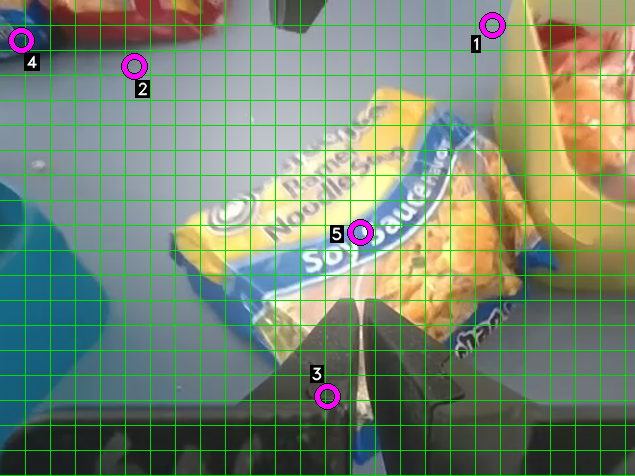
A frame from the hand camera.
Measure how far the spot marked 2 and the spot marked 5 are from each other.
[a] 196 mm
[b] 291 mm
a
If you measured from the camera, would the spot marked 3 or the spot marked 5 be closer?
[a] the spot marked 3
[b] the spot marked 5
a
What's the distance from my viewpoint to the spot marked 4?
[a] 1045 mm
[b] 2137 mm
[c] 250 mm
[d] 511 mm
c
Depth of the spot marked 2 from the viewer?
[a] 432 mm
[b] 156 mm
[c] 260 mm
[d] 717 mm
c
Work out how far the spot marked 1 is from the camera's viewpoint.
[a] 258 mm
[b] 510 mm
a
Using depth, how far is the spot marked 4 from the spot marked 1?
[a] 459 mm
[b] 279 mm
b
